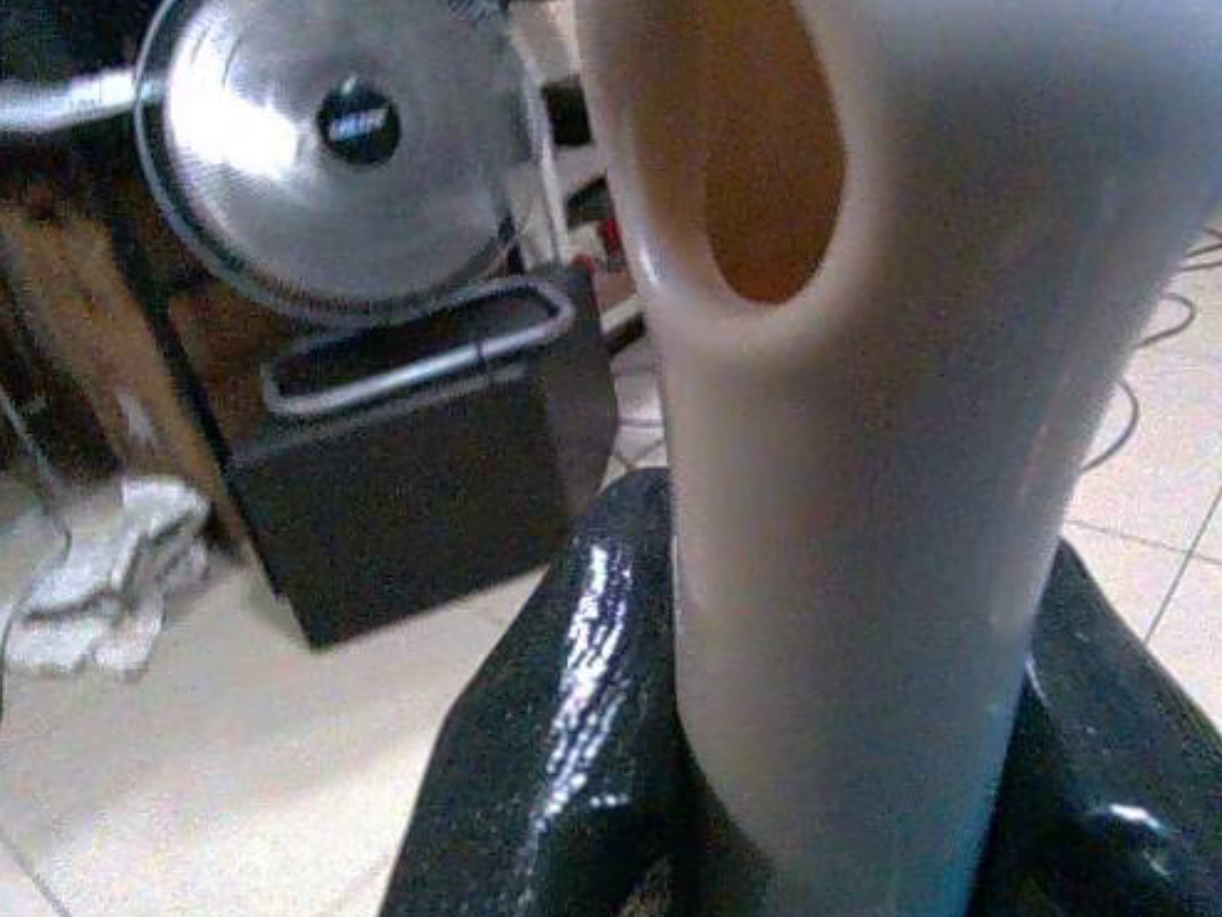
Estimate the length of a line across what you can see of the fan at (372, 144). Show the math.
Physical size ≈ 41.0 cm
Edges: (167, 216), (535, 89)
Size in the image = √((535 - 167)² + (216 - 89)²) = 389 px
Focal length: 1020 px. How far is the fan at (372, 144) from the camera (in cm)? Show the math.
Distance from the camera = focal length · physical size / size in the image = 1020 · 41.0 / 389 = 107.5 cm
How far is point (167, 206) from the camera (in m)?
1.001
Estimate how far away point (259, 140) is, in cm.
101.5
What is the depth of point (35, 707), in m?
1.158
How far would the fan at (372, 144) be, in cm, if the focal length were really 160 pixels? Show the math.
Distance from the camera = focal length · physical size / size in the image = 160 · 41.0 / 389 = 16.9 cm
